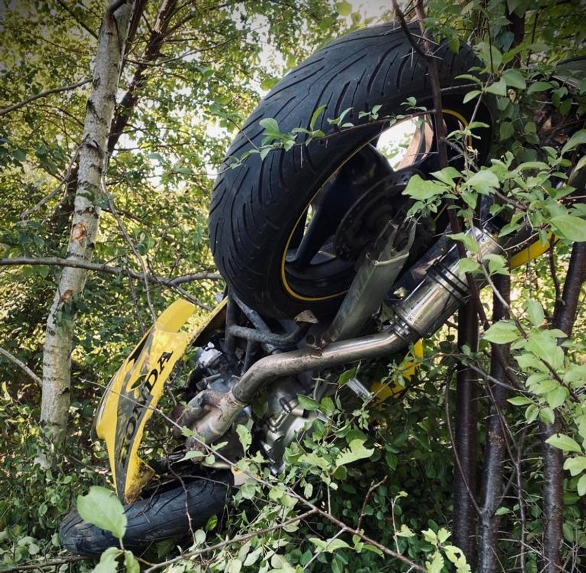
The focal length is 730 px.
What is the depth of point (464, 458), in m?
1.666
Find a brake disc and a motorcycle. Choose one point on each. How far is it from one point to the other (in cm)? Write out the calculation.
Brake disc: at (371, 214), depth ≈ 159.4 cm
Motorcycle: at (301, 278), depth ≈ 164.4 cm
Offset across the image ≈ 20.7 cm
Depth offset = 164.4 − 159.4 = 5.0 cm
Straight-line distance = √(offset across the image² + depth offset²) = √(20.7² + 5.0²) = 21.3 cm
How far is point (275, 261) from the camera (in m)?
1.471
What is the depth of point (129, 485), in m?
1.747
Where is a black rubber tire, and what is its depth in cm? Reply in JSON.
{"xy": [305, 169], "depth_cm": 134.9}
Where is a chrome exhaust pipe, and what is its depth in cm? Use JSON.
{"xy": [392, 340], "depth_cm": 154.7}
